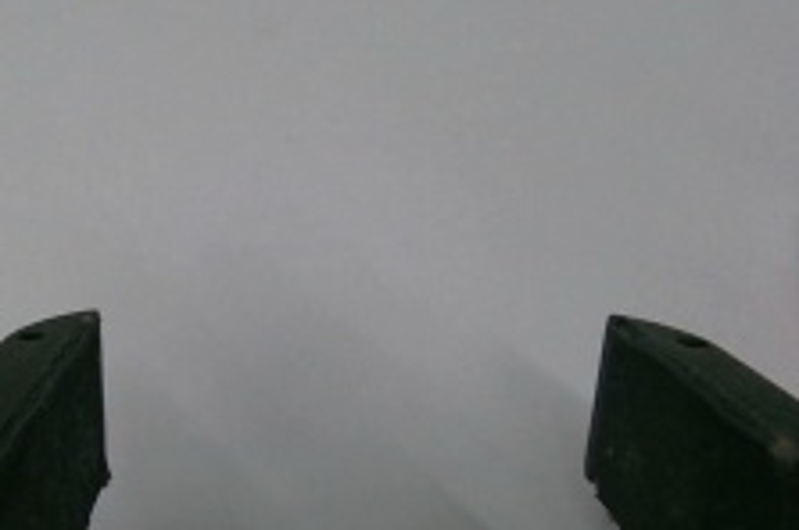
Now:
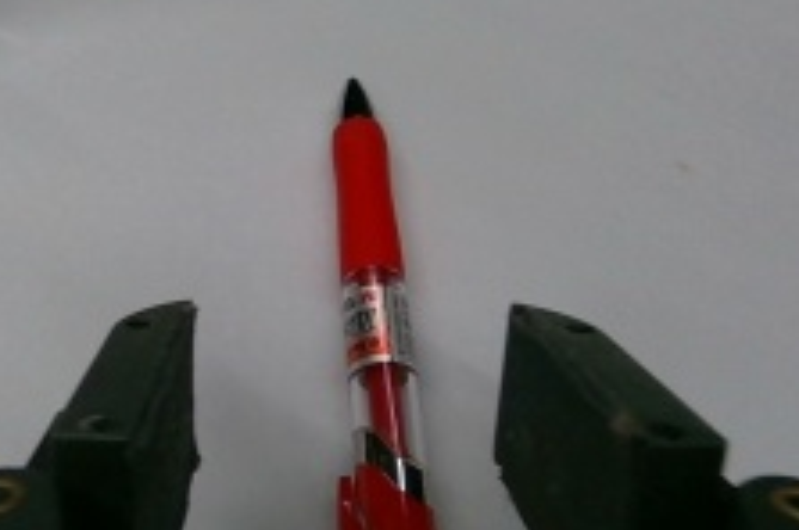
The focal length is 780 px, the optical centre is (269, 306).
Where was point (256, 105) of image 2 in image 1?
[716, 198]
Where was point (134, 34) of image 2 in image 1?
[562, 97]
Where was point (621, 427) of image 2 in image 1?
on the gripper
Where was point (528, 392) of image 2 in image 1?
on the gripper
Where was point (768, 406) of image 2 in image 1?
out of view
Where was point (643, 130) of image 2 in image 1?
out of view
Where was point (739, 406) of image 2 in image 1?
out of view
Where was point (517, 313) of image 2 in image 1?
on the gripper
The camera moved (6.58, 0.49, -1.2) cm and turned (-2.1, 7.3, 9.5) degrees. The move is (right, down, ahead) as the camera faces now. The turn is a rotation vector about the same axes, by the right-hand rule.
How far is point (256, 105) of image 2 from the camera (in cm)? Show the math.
Match in image 1: (716, 198)
Lens distortion: small
With the camera's turn undone = (716, 198) rotated by (2.1, -7.3, -9.5) degrees = (571, 115)
Parallax in x = 571 − 256 = 315 px
Pixels from centre = 571 − 269 = 302 px
Depth = (focal length × move right − pixels from centre × move ahead) ÷ parallax = (780 × 6.58 − 302 × (-1.2)) ÷ 315 = (5132.4 − (-362.4)) ÷ 315 = 5494.8 ÷ 315 = 17.4 cm
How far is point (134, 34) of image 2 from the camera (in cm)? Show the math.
Match in image 1: (562, 97)
Lens distortion: small
With the camera's turn undone = (562, 97) rotated by (2.1, -7.3, -9.5) degrees = (417, 38)
Parallax in x = 417 − 134 = 283 px
Pixels from centre = 417 − 269 = 148 px
Depth = (focal length × move right − pixels from centre × move ahead) ÷ parallax = (780 × 6.58 − 148 × (-1.2)) ÷ 283 = (5132.4 − (-177.6)) ÷ 283 = 5310 ÷ 283 = 18.8 cm
